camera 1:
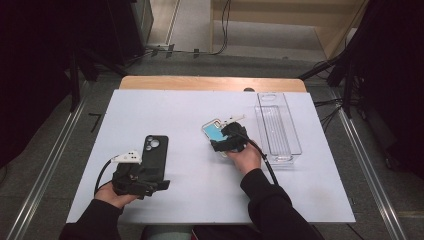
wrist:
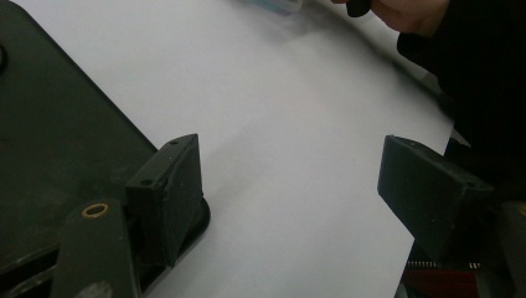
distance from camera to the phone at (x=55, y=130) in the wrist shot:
4.8 in
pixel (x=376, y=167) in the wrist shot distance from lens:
8.4 in
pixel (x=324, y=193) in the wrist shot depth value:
7.1 in
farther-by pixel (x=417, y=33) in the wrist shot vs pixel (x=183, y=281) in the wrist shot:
6.0 in
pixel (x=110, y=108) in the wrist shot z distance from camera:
5.5 in
